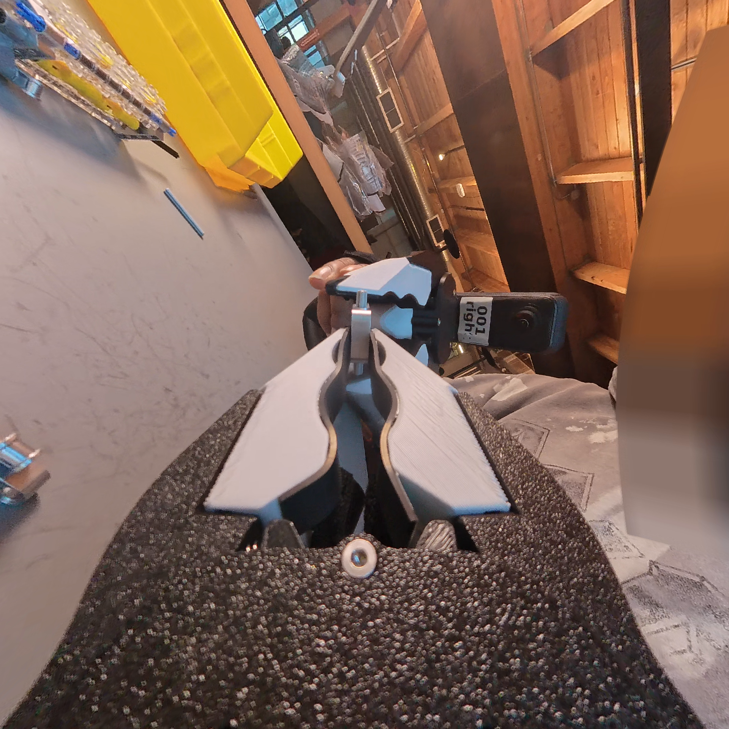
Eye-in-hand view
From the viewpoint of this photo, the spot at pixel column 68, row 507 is 3.7in away.
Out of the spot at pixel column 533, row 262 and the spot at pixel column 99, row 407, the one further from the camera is the spot at pixel column 533, row 262.
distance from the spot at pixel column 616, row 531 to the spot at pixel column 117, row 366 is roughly 13.0in
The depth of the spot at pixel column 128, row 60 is 11.9in.
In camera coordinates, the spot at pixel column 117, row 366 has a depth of 5.2in.
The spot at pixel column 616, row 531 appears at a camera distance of 8.8in.
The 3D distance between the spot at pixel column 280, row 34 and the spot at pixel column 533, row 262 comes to 173.3in.
